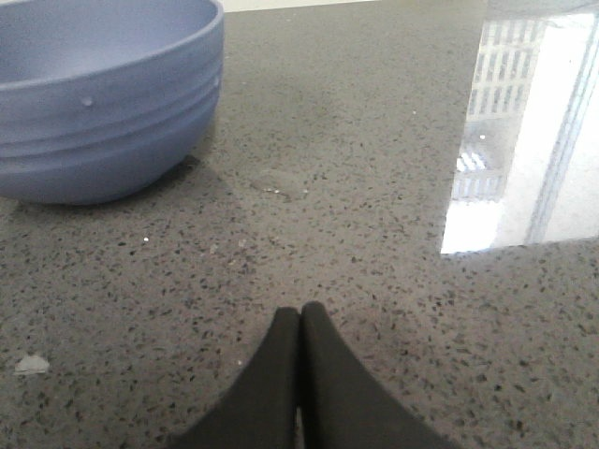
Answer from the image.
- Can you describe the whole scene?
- A blue bowl with ridged sides sits at the upper left on a speckled, polished stone surface. Bright light reflects off the surface on the right side. The dark tip of a gripper points in from the bottom edge.
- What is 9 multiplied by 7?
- 9 multiplied by 7 is 63.
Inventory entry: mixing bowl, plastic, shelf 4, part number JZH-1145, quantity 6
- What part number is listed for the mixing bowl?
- The part number listed for the mixing bowl is JZH-1145.
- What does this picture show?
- It shows a blue bowl on a speckled grey stone surface, with a dark gripper tip in the foreground.
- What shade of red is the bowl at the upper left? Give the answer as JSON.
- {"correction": "The bowl is not red", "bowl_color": "periwinkle blue"}
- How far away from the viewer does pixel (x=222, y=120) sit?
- 29.1 centimeters
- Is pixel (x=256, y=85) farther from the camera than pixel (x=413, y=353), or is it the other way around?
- Pixel (x=256, y=85)
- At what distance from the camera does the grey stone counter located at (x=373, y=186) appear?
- 22.5 centimeters
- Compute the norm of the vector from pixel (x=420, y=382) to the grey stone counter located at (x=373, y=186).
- 10.7 centimeters
